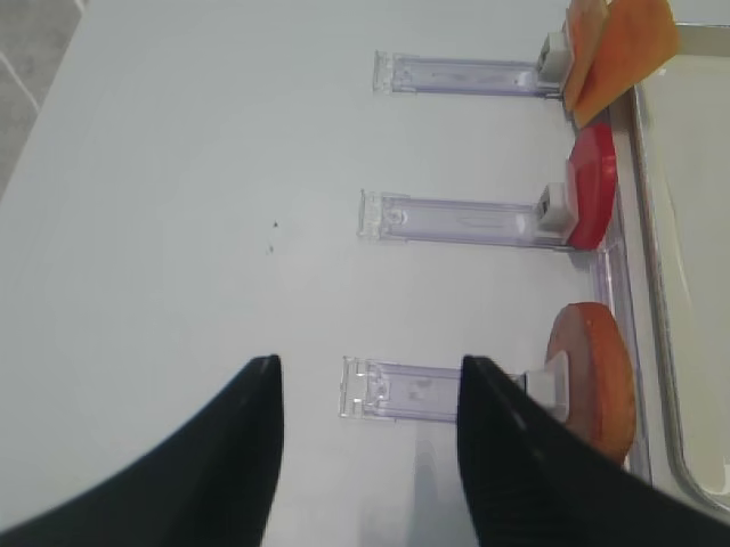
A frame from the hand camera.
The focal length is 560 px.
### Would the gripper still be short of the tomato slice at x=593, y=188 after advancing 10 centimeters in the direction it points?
yes

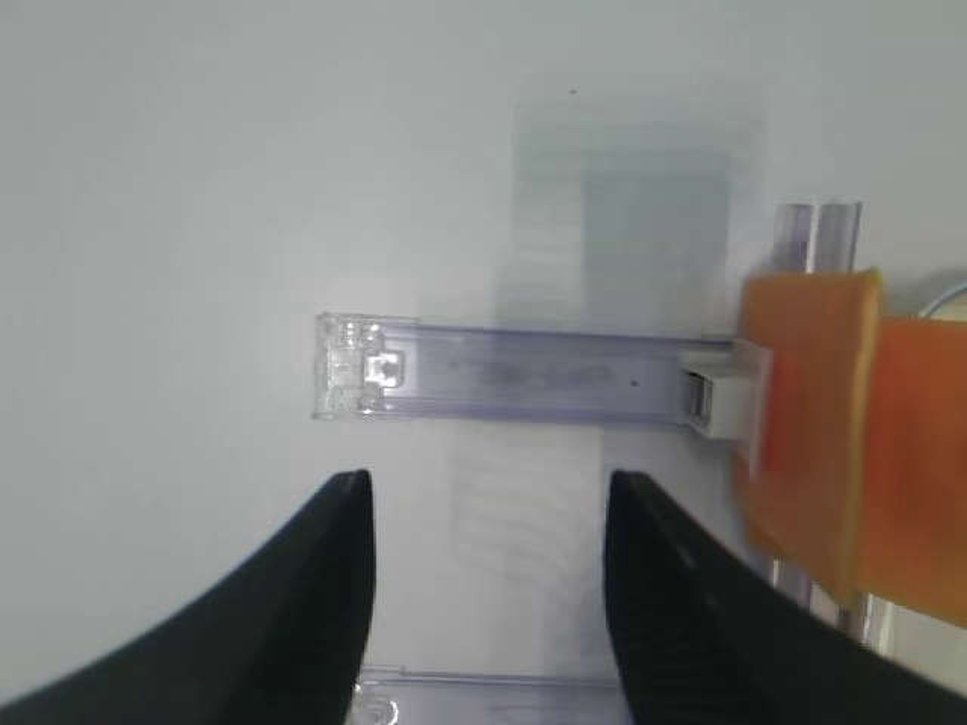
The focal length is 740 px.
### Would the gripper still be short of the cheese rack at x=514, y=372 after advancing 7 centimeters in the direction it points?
yes

